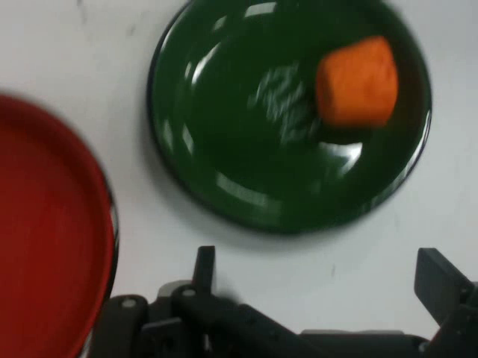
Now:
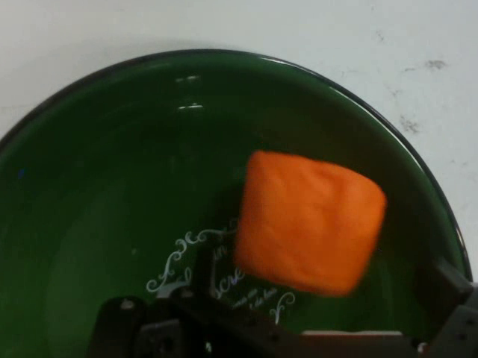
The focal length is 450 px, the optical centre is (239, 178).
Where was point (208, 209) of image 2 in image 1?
[277, 56]
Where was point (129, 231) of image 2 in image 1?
[234, 68]
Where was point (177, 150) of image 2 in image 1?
[258, 22]
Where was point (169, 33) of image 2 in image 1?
out of view
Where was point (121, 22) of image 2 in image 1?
out of view
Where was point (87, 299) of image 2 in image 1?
[214, 103]
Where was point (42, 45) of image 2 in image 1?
out of view
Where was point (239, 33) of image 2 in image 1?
out of view
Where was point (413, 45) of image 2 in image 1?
out of view
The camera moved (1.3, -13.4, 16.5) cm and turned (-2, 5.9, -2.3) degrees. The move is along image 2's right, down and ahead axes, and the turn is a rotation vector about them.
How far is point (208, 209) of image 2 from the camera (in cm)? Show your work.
In image 1: (277, 56)
Lens distortion: small
Corrected for the turn = (277, 56) rotated by (2, -5.9, 2.3) degrees = (236, 40)
Parallax in y = 40 - 209 = -169 px
Pixels from centre = 40 - 178 = -138 px
Depth = (focal length * move down - pixels from centre * move ahead) / parallax = (450 * (-13.4) - (-138) * 16.5) / (-169) = (-6030 - (-2277)) / (-169) = -3753 / (-169) = 22.2 cm
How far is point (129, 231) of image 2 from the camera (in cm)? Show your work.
In image 1: (234, 68)
Lens distortion: small
Corrected for the turn = (234, 68) rotated by (2, -5.9, 2.3) degrees = (192, 49)
Parallax in y = 49 - 231 = -182 px
Pixels from centre = 49 - 178 = -129 px
Depth = (focal length * move down - pixels from centre * move ahead) / parallax = (450 * (-13.4) - (-129) * 16.5) / (-182) = (-6030 - (-2128.5)) / (-182) = -3901.5 / (-182) = 21.4 cm
